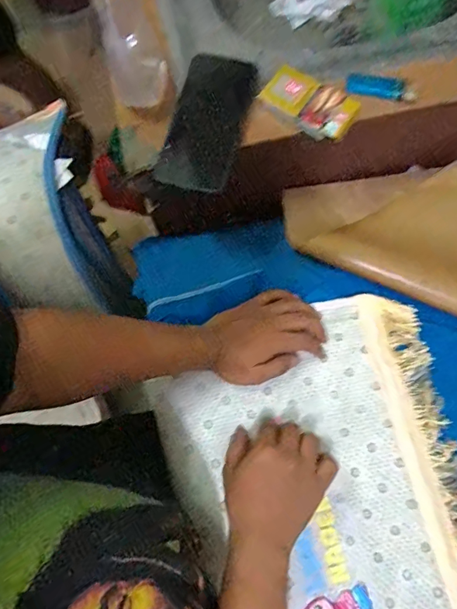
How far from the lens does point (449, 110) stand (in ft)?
1.658

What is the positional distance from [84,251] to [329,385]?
38.8cm

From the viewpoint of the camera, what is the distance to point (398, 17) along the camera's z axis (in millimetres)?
599

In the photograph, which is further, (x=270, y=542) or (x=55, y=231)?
(x=55, y=231)

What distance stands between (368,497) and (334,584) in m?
0.101

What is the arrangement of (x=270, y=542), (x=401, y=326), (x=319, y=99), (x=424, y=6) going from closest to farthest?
(x=270, y=542) → (x=319, y=99) → (x=401, y=326) → (x=424, y=6)

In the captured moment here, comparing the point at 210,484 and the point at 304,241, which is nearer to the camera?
the point at 210,484

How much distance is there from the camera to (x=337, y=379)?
534 mm

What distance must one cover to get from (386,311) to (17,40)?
1073mm

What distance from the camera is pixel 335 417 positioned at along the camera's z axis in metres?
0.524

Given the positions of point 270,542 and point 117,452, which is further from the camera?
point 117,452

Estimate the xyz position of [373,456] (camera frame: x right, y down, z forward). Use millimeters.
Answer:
(172, 181, 510)

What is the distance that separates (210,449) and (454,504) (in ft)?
0.945

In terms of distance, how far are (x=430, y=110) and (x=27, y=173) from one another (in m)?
0.525

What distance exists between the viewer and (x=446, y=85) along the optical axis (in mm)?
492

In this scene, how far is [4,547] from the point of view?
20.8 cm

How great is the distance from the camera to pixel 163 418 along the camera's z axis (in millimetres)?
519

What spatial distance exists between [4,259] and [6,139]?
176 mm

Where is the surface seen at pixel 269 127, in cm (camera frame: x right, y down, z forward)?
(4.7, -20.4, 49.3)

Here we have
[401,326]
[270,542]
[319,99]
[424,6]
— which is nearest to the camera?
[270,542]

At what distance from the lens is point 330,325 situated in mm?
543

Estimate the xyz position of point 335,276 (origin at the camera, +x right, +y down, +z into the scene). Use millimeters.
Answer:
(140, -36, 561)

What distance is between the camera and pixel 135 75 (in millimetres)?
503
